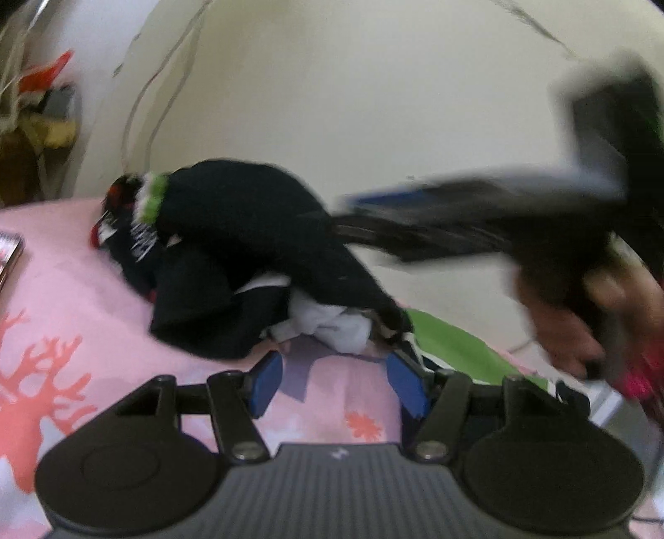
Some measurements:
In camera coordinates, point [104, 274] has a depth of 20.7 centimeters.
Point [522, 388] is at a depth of 7.9 centimeters.
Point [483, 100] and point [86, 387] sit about 72.3 centimeters from each other.
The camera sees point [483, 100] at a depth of 51.4 centimeters.
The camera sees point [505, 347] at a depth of 63.1 centimeters.
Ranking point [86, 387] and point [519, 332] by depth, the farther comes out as point [519, 332].
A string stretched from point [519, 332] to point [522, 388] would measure 67.3 centimeters.
